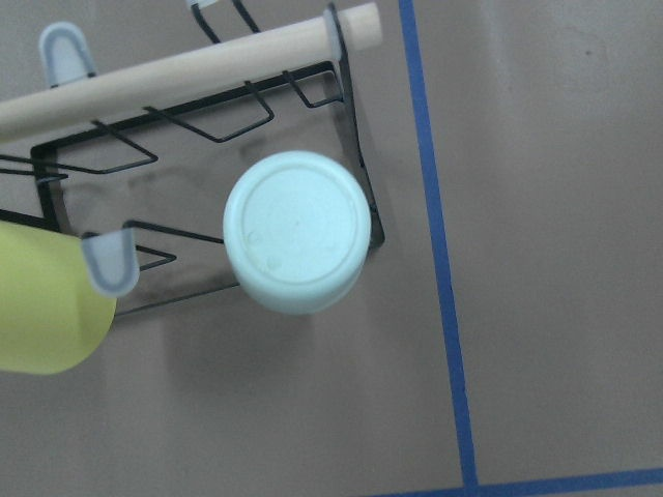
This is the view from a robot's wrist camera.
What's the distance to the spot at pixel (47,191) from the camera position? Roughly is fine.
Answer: ~36 cm
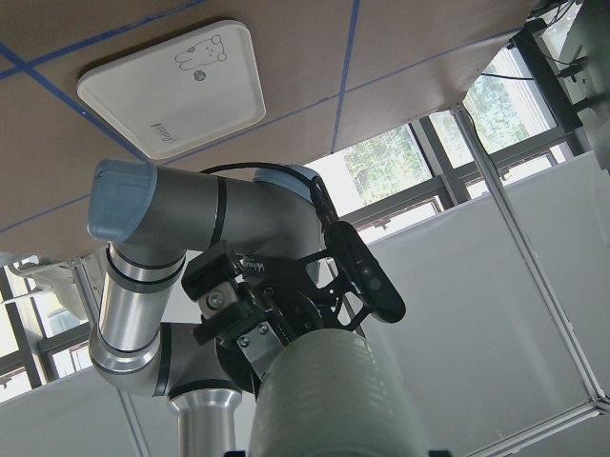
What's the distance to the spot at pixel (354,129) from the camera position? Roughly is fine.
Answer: ~112 cm
